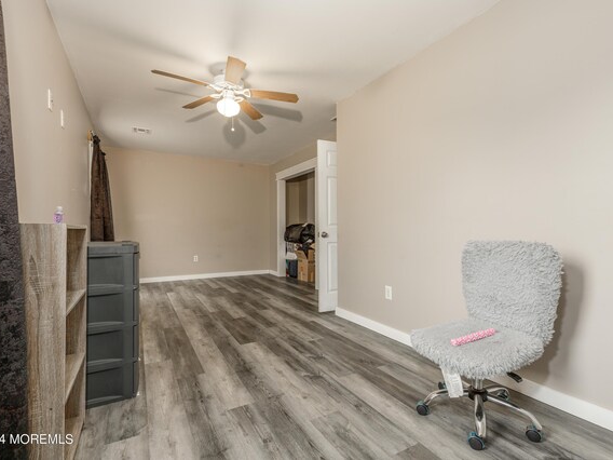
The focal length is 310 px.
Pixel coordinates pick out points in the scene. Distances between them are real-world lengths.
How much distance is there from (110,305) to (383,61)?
2665 millimetres

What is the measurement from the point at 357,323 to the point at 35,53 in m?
3.13

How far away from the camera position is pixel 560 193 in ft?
5.35

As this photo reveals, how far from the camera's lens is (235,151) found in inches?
216

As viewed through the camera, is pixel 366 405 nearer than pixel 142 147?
Yes

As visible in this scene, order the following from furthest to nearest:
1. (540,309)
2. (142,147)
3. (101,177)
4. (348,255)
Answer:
1. (142,147)
2. (101,177)
3. (348,255)
4. (540,309)

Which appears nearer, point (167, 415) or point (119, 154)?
point (167, 415)

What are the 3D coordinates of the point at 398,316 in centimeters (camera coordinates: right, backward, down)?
(80, -266, 75)

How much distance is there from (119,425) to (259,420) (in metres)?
0.70

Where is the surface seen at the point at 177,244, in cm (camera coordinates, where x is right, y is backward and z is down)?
(-237, -575, 27)

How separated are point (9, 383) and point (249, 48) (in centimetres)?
239

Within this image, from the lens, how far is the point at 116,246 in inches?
69.3

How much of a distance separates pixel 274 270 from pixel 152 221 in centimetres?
246

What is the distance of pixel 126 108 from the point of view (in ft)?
11.8

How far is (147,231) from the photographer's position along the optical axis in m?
5.51

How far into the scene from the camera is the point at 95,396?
1.76m

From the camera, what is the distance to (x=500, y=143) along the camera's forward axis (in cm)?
191

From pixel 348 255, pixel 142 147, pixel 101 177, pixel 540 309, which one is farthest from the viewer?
pixel 142 147

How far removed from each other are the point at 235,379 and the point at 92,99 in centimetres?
327

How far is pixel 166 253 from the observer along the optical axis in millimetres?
5665

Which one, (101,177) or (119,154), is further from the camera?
(119,154)

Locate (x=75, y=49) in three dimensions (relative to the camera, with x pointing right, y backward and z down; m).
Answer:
(-1.78, -2.42, -1.39)

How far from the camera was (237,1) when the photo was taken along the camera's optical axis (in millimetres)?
1903
